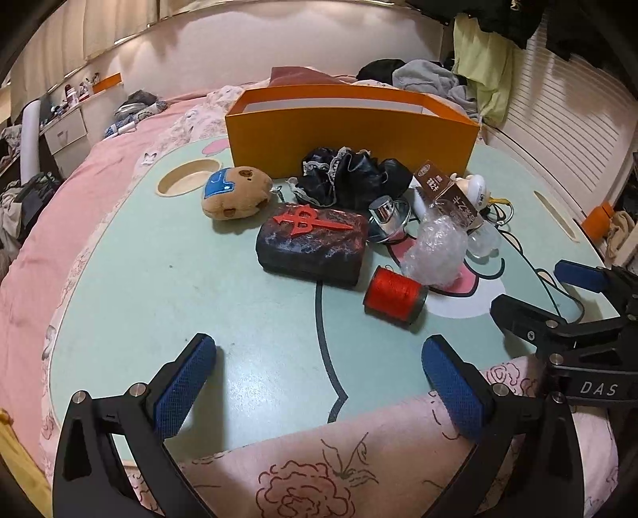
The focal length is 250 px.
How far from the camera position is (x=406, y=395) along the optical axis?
97 mm

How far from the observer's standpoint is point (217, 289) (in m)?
0.135

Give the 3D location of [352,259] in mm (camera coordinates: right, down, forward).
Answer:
(18, -4, 123)

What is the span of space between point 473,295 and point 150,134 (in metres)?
1.150

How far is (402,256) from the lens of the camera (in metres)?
0.152

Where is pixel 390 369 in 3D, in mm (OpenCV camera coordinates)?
(35, 49, 106)

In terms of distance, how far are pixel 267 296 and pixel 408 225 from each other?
11.3 cm

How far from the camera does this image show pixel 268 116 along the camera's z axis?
16.3 cm

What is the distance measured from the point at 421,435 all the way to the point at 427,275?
0.083 metres

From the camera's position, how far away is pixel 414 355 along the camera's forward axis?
110mm

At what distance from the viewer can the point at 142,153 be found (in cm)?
60.7

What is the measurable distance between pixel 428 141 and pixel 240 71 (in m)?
1.282

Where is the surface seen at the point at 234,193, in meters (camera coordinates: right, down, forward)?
(-0.056, -0.050, 0.154)

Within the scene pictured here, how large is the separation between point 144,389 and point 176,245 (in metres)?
0.121

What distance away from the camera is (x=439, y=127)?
0.577 feet

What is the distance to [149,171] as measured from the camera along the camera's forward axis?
0.823ft

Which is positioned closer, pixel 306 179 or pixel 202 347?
pixel 202 347

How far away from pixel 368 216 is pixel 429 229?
0.187 ft

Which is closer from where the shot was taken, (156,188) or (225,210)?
(225,210)

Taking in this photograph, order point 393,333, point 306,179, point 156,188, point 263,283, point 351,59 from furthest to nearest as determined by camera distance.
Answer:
point 351,59 > point 156,188 > point 306,179 > point 263,283 > point 393,333

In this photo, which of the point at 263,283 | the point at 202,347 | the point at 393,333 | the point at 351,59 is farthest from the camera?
the point at 351,59

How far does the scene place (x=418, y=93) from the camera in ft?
0.810

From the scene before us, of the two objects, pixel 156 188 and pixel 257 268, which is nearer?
pixel 257 268
